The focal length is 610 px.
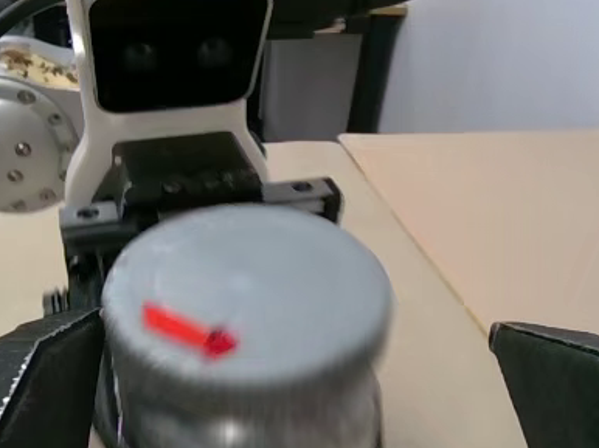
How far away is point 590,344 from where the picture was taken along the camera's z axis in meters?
0.080

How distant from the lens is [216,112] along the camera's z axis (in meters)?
0.172

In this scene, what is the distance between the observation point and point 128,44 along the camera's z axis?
141 mm

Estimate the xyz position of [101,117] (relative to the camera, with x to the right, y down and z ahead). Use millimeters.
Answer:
(-53, -29, 163)

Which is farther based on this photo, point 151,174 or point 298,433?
point 151,174

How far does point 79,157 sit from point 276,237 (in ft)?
0.311

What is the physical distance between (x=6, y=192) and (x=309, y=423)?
7.44 inches

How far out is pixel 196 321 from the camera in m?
0.091

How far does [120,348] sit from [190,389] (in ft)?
0.046

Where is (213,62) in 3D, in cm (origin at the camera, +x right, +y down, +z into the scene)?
(-2.2, -4.0, 15.5)

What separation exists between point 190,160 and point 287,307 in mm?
80

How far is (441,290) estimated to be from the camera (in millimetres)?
474

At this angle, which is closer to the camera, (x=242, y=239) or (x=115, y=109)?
(x=242, y=239)

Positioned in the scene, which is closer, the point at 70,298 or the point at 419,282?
the point at 70,298

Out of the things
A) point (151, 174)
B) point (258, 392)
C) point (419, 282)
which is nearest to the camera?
point (258, 392)

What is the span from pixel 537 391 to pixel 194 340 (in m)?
0.051

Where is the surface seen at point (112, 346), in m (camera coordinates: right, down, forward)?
(-0.029, 0.019, 0.092)

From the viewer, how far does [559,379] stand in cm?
8.4

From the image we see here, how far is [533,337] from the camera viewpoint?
3.58 inches

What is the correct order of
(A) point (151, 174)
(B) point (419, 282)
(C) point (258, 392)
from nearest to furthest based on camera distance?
1. (C) point (258, 392)
2. (A) point (151, 174)
3. (B) point (419, 282)

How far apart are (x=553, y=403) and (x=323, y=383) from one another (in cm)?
3.2

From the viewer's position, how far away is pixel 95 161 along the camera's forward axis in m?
0.177

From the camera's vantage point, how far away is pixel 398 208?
1.885 ft
